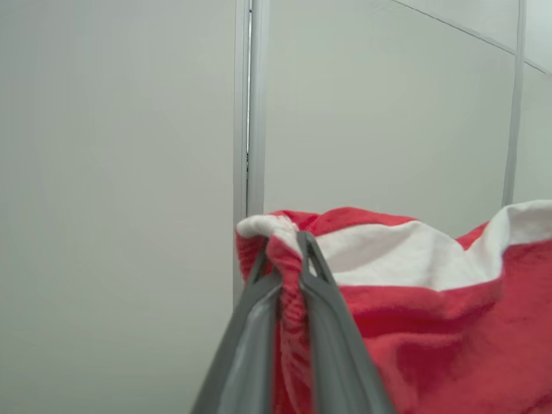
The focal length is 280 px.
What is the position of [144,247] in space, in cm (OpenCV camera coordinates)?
(-26.2, 8.1, 57.8)

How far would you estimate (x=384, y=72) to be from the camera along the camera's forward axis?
0.78 meters

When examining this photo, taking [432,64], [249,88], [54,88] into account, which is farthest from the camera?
[432,64]

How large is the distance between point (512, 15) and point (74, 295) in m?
1.58

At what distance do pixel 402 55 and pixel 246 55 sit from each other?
473 millimetres

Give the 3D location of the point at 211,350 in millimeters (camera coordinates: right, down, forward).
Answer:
(-148, 329, 642)

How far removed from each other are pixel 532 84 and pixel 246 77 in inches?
44.36

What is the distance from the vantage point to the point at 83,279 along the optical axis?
538 mm

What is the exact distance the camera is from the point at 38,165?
506mm

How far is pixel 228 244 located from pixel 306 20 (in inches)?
22.23

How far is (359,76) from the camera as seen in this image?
0.75 metres

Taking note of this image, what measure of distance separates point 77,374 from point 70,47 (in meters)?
0.60

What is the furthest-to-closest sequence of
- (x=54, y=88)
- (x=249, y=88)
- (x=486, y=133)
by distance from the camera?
(x=486, y=133)
(x=249, y=88)
(x=54, y=88)

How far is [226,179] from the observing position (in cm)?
63.8

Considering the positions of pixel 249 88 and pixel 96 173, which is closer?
pixel 96 173

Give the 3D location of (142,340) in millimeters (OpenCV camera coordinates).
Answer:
(-273, 275, 583)

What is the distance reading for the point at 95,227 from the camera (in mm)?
543

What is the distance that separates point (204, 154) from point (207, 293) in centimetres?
30.4

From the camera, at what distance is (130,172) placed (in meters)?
0.56

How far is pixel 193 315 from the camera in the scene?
62.2 cm

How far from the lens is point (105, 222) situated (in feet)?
1.80

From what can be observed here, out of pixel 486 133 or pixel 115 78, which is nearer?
pixel 115 78

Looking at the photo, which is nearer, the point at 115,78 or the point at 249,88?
the point at 115,78
